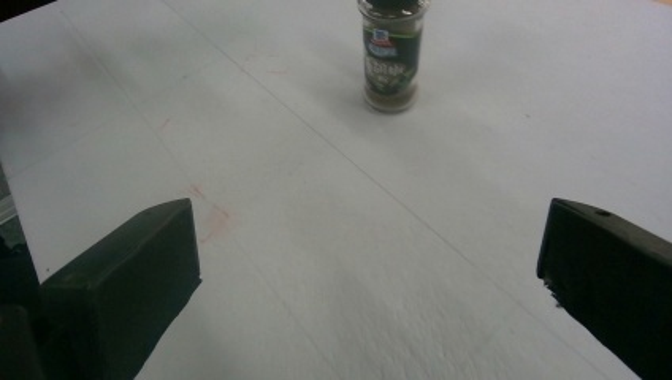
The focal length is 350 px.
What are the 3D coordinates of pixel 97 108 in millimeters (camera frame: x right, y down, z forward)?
(-205, -71, 295)

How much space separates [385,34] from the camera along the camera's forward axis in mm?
200

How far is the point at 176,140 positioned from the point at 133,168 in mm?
37

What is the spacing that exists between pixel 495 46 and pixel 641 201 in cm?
15.9

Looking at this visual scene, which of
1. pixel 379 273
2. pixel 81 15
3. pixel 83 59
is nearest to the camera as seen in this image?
pixel 379 273

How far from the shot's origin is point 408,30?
0.199 metres

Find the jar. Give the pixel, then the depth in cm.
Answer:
(390,56), 21.3 cm

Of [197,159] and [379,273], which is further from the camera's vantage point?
[197,159]

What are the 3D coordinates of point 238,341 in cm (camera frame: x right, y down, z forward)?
(-5.1, 8.0, 18.2)

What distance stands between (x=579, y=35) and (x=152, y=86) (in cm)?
36.4

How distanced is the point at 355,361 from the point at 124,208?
0.184 meters

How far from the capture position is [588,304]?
0.252 feet

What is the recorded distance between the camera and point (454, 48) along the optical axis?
287 mm

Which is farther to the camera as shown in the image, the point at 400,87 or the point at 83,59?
the point at 83,59

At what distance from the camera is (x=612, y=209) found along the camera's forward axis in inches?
7.77

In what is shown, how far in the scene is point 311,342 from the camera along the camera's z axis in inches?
6.96

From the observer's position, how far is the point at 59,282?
55 millimetres

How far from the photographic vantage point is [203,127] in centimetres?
26.9
